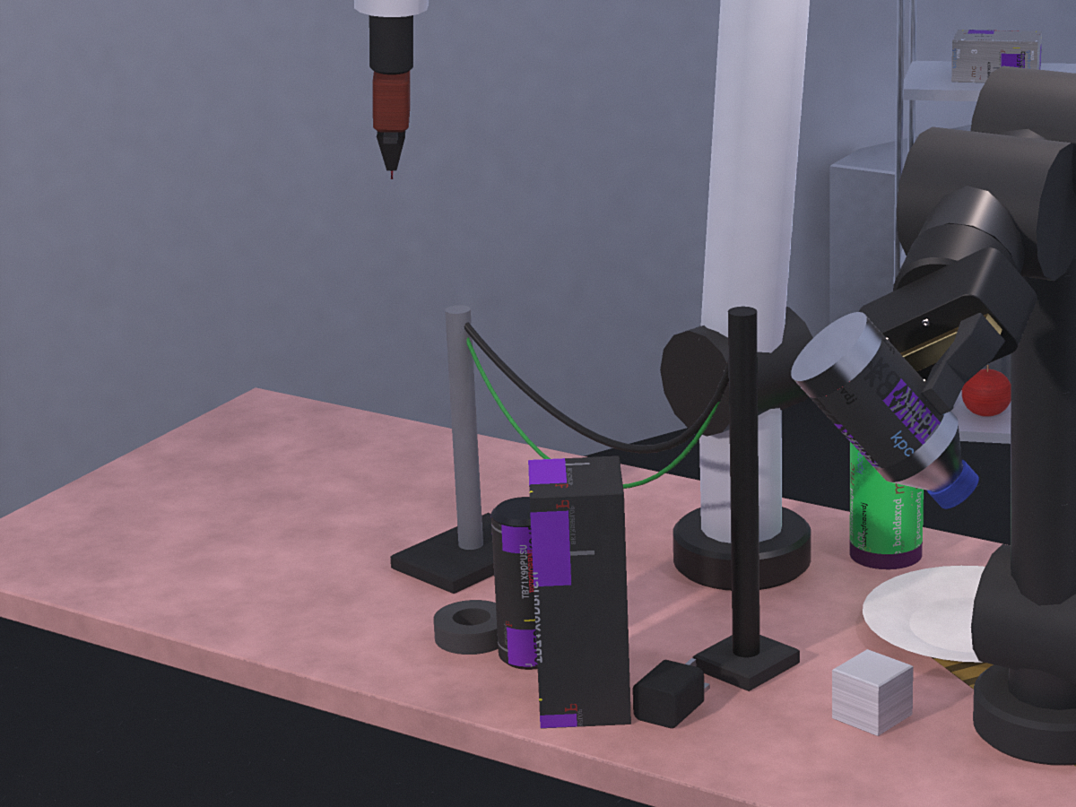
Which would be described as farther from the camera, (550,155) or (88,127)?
(550,155)

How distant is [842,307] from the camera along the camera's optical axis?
473.2 centimetres

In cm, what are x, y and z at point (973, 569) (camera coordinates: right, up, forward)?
(37.3, -14.2, 211.1)

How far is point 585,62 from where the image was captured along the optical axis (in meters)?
4.351

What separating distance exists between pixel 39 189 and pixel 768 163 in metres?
2.139

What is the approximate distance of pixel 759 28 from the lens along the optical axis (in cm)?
194.3

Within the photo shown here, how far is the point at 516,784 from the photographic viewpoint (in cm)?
349.9

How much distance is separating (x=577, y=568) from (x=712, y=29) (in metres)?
2.743

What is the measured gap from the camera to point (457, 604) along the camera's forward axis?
81.95 inches

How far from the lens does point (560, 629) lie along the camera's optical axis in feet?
6.180

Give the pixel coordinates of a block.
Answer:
(872, 692)

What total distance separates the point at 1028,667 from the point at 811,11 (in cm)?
289.6

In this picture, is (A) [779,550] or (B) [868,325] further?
(A) [779,550]

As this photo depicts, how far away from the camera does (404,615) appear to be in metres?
2.109

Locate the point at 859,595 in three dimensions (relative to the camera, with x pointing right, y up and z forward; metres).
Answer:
(0.275, -0.165, 2.109)

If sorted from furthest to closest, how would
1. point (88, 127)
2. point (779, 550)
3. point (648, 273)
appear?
point (648, 273) → point (88, 127) → point (779, 550)

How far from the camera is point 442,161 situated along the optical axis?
4.260m

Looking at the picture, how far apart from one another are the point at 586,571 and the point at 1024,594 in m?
0.325
